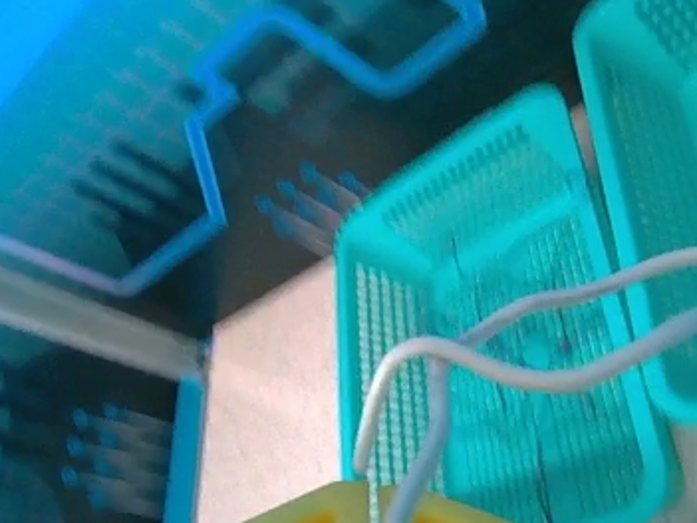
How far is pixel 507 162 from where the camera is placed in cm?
67.5

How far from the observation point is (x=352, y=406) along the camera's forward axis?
653mm

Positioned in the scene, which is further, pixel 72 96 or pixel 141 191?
pixel 141 191

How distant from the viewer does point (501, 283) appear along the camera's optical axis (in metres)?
0.711

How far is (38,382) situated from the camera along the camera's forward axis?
0.967 meters

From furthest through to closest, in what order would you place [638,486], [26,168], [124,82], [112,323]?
[112,323] → [26,168] → [124,82] → [638,486]

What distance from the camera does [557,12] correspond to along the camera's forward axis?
0.638 metres

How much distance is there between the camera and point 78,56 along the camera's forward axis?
0.678 meters

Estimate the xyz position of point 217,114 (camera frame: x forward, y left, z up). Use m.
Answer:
(0.737, 0.124, 0.140)

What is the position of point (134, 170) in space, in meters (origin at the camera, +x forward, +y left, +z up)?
(0.803, 0.221, 0.094)

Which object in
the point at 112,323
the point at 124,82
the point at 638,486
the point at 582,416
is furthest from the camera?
the point at 112,323

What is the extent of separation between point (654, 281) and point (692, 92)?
0.726ft

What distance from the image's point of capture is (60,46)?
670mm

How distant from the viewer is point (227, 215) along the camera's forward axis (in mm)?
868

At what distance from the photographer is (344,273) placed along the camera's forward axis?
0.727 meters

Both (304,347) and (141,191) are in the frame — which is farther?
(304,347)

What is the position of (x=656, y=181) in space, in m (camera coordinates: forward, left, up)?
(0.556, -0.223, 0.058)

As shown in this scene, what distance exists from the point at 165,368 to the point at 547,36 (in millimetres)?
692

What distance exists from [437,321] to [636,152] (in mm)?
264

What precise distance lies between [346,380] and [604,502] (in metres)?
0.225

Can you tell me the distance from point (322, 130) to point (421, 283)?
0.587ft

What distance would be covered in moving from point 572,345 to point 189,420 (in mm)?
598

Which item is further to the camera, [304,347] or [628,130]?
[304,347]
